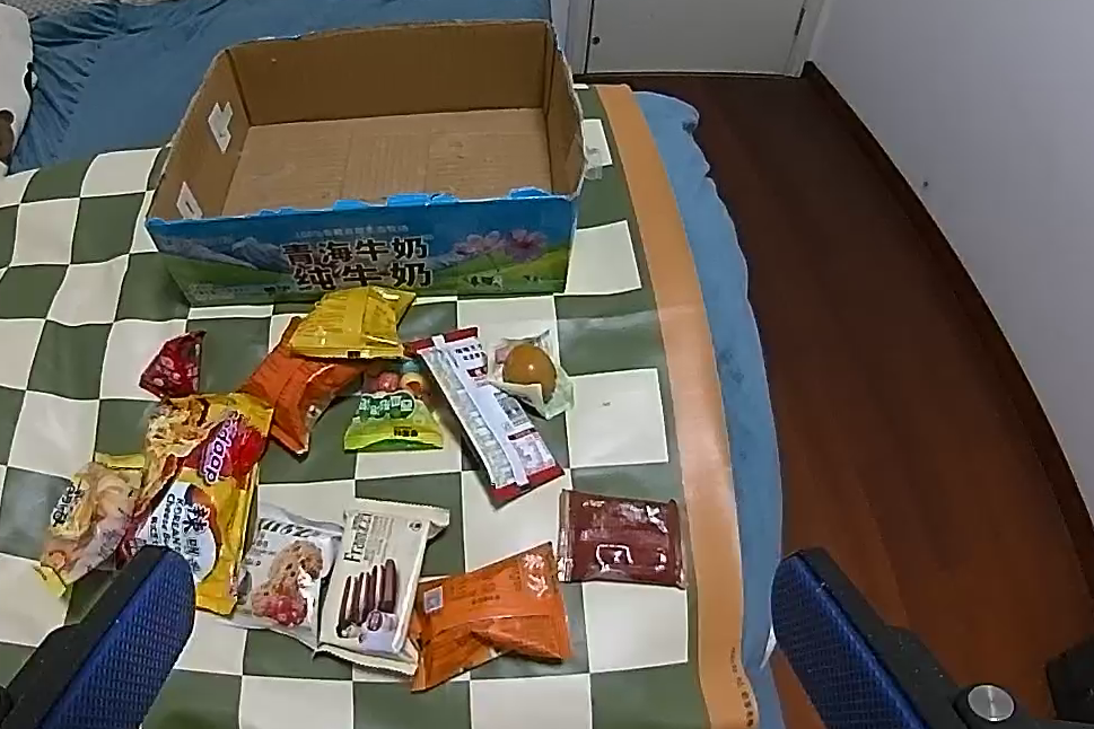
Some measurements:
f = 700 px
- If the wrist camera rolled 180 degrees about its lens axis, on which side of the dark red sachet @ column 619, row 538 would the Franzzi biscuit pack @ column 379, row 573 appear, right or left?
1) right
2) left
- 1) right
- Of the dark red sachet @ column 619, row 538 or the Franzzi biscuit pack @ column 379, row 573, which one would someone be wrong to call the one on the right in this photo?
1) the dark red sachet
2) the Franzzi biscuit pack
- 2) the Franzzi biscuit pack
